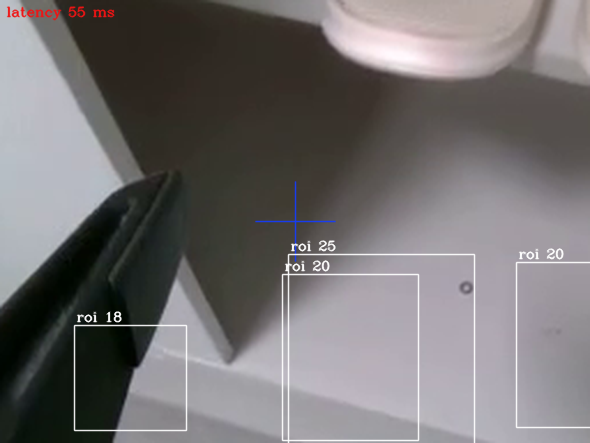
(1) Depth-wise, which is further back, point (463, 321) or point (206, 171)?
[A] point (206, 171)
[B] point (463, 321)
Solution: A
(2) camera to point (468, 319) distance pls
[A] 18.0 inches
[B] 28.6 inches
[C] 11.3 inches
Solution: A
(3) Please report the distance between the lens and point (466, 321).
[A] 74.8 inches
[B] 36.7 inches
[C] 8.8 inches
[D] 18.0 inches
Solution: D
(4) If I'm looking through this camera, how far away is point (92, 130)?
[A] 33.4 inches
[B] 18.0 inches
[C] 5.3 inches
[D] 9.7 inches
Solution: D
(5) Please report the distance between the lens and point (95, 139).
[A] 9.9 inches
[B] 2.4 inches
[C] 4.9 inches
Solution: A
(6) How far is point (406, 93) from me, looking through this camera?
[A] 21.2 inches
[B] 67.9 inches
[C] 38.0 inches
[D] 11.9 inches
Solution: A
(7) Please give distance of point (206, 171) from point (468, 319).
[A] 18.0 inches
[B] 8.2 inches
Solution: B
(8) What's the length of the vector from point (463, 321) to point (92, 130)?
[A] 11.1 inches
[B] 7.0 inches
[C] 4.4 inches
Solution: A
